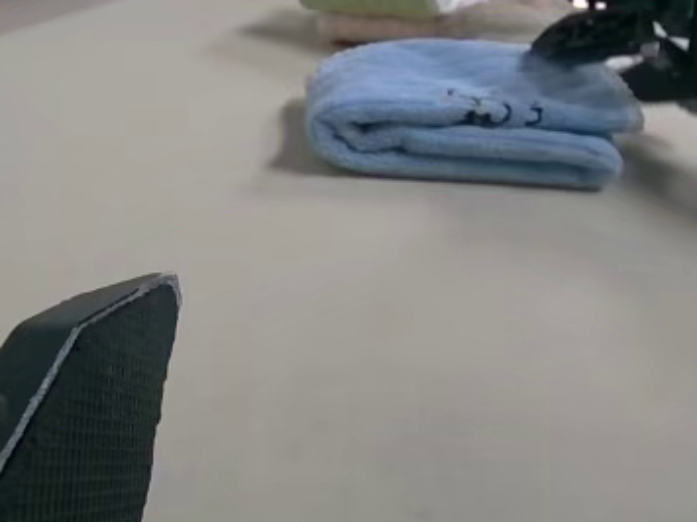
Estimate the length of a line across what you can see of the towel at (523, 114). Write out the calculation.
Physical span: about 17.1 cm
Edge pixels: (306, 100), (641, 122)
Span in pixels = sqrt((641 - 306)^2 + (122 - 100)^2) = 336 px
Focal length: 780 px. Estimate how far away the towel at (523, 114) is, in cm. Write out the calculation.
Distance = focal length * physical span / span in pixels = 780 * 17.1 / 336 = 39.7 cm
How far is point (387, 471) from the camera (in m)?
0.196
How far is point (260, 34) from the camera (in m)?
0.619
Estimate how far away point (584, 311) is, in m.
0.274
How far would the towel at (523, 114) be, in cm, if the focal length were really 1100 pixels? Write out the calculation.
Distance = focal length * physical span / span in pixels = 1100 * 17.1 / 336 = 56.0 cm
